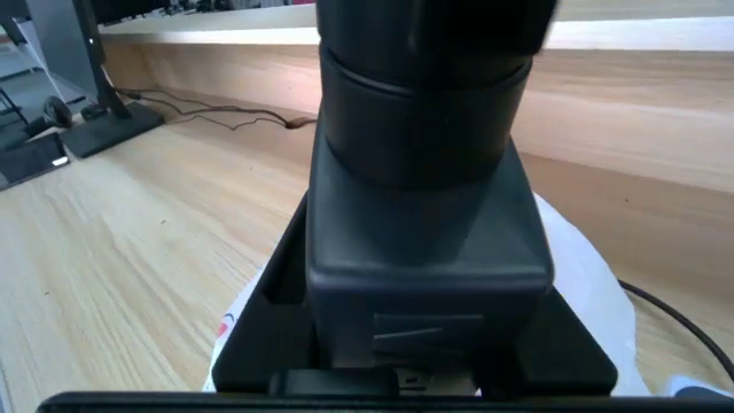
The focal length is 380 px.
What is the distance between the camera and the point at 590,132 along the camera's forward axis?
37.5 cm

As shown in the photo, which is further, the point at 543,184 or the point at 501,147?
the point at 543,184

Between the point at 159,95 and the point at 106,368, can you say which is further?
the point at 159,95

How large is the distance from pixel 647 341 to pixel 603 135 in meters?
0.20

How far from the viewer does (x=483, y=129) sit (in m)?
0.06

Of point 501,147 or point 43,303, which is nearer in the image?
point 501,147

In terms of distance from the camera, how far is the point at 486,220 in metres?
0.06

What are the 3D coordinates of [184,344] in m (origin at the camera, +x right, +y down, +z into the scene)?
(-0.156, 0.121, 0.320)

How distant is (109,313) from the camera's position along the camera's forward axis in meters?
0.36

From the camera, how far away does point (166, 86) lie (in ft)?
3.29

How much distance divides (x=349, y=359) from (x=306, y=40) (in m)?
0.41

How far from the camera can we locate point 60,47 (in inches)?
27.26

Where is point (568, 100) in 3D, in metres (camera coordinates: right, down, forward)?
(0.204, -0.105, 0.373)

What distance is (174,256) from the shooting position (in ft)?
1.38

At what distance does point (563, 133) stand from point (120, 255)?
1.703 feet

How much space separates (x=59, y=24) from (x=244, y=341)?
32.72 inches

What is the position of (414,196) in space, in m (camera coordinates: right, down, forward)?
(0.009, -0.001, 0.067)

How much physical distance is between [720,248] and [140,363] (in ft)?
1.61

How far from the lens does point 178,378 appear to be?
11.62 inches

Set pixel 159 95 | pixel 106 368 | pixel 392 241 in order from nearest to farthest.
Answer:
pixel 392 241 < pixel 106 368 < pixel 159 95

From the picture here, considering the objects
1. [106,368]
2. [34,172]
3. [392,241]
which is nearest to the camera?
[392,241]

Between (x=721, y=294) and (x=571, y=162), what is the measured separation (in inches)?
6.93

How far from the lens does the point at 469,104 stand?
56 mm
